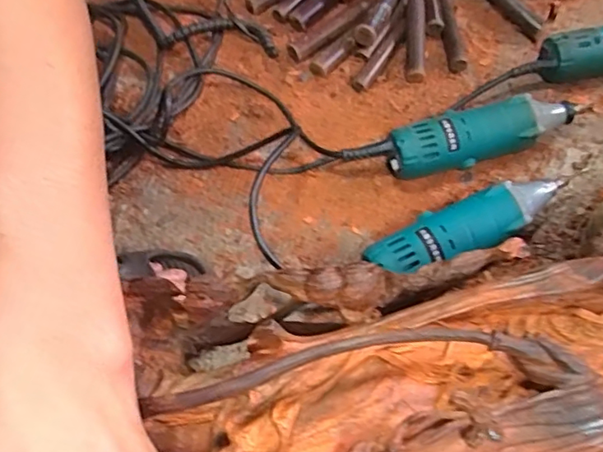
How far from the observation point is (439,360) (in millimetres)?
275

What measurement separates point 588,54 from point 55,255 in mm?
557

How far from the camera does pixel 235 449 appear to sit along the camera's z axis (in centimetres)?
25.8

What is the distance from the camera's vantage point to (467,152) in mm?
508

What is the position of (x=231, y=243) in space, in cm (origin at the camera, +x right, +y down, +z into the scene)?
(-6.4, 1.7, 52.6)

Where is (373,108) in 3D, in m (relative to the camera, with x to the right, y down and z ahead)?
(0.079, -0.127, 0.588)

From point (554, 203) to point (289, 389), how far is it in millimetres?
365

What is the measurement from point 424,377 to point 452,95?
403mm

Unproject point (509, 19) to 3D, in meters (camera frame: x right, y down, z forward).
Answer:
(0.249, -0.247, 0.638)

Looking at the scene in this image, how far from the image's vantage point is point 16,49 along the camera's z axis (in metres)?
0.226

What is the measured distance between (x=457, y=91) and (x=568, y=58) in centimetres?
11.8

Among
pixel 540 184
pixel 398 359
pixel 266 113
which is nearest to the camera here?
pixel 398 359

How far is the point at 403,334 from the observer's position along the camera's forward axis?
256 mm

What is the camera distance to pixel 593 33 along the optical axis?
0.557m

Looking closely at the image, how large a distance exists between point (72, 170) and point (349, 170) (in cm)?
35.3

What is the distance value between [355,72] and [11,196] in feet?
1.506

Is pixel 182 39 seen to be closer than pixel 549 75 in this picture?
No

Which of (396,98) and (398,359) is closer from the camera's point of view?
(398,359)

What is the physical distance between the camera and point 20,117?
0.220 metres

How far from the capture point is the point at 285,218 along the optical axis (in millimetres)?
530

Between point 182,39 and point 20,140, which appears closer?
point 20,140

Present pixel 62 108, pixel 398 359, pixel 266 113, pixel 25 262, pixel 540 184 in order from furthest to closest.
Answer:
pixel 266 113
pixel 540 184
pixel 398 359
pixel 62 108
pixel 25 262

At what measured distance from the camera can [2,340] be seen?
196 mm
